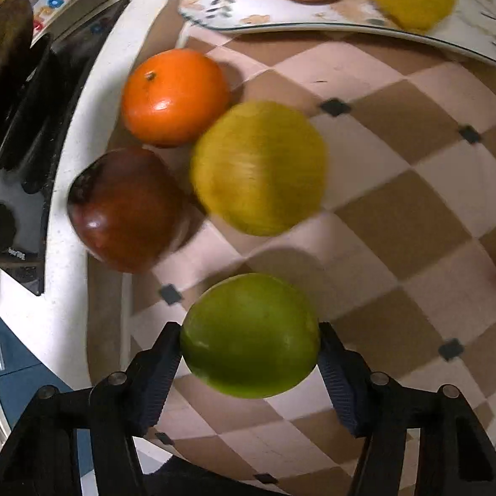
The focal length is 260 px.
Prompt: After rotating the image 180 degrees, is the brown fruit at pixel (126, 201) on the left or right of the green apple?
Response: right

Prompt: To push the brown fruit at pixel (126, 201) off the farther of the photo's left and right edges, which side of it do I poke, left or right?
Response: left

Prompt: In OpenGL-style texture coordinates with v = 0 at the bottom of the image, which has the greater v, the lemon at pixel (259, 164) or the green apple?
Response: the lemon

